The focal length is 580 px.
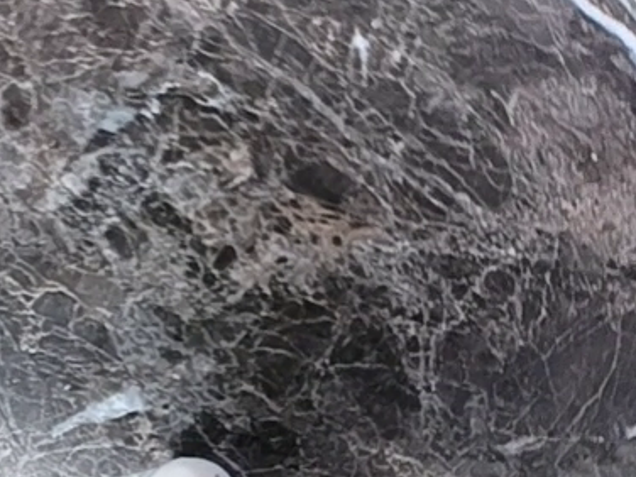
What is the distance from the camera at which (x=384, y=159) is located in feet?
0.419

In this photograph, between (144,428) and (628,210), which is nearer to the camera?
(144,428)

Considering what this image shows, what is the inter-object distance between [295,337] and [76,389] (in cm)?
4.9

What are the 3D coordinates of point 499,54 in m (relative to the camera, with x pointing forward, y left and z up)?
(0.133, -0.045, 0.045)

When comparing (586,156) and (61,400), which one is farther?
(586,156)

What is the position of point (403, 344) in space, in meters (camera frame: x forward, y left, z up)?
(0.127, -0.019, -0.023)

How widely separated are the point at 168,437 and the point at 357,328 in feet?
0.157

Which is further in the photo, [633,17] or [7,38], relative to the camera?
[633,17]

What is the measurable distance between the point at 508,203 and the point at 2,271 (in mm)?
116

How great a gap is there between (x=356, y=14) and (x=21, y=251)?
93 millimetres

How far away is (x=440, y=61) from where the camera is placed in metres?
0.131

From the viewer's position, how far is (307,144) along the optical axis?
12.5 cm

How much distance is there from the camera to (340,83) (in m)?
0.127

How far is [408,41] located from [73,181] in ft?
0.270

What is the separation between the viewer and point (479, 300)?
130 millimetres

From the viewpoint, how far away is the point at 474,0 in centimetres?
13.3

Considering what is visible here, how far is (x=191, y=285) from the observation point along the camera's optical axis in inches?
4.74

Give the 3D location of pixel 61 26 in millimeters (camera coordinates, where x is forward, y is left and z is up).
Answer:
(118, 57, 50)

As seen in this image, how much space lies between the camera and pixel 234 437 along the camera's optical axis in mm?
120

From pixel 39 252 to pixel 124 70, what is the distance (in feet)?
0.146

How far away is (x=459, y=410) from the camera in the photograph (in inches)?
5.05
